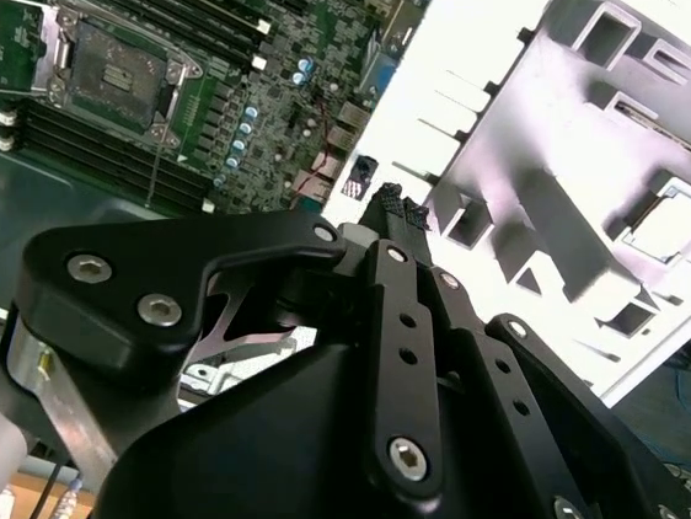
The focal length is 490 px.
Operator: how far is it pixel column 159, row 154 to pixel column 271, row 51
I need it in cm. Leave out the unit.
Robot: 11.5
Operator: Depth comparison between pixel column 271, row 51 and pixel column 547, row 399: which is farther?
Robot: pixel column 271, row 51
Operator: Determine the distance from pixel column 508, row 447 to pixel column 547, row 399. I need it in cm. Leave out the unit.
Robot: 3.4
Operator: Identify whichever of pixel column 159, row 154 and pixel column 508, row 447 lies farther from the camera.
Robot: pixel column 159, row 154
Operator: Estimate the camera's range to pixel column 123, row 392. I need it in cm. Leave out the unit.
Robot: 7.3
